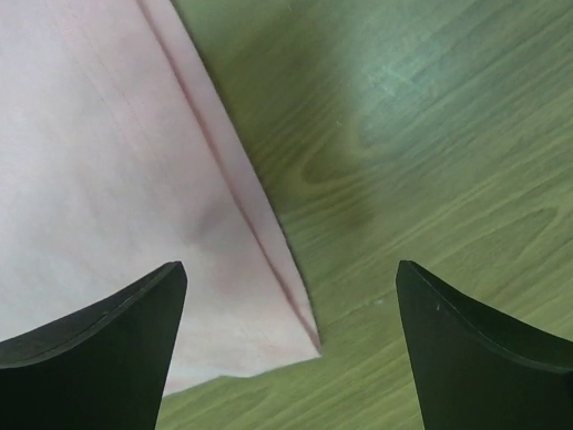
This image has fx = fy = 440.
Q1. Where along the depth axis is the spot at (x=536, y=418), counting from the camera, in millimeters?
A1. Around 59 millimeters.

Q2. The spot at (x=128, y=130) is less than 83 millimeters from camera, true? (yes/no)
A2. No.

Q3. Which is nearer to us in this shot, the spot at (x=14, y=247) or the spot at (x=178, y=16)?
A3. The spot at (x=178, y=16).

